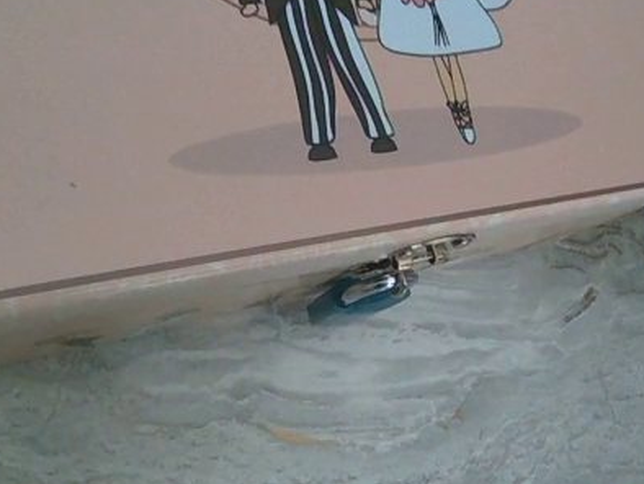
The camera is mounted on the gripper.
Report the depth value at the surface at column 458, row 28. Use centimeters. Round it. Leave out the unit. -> 16
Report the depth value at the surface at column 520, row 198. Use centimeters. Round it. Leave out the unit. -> 15
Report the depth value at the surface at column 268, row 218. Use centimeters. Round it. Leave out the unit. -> 12
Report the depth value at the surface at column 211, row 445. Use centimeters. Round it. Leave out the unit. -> 19
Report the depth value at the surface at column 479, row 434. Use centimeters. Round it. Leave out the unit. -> 23
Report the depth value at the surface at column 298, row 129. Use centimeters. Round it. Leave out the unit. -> 13
